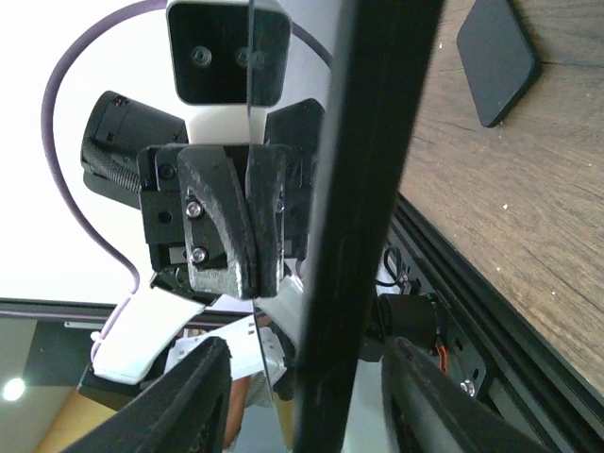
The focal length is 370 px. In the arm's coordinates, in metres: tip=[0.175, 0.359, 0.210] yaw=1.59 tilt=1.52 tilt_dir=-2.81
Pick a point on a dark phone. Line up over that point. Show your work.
Dark phone: at (500, 60)
Where the gripper would land: right of the picture
Offset right in the picture ≈ 0.002 m
Offset up in the picture ≈ 0.297 m
Picture right, in the arm's axes = (cos(yaw), sin(yaw)) = (cos(1.59), sin(1.59)) = (-0.019, 1.000)
Picture up, in the arm's axes = (-sin(yaw), cos(yaw)) = (-1.000, -0.019)
Move = offset right × picture right + offset up × picture up = 0.002 × (-0.019, 1.000) + 0.297 × (-1.000, -0.019) = (-0.297, -0.004) m
Goal = tip + move = (0.175, 0.359) + (-0.297, -0.004) = (-0.122, 0.355) m
Distance to move = √((-0.297)² + (-0.004)²) = 0.297 m
Already lined up (within 0.02 m)? 0.297 ≥ 0.02, so no
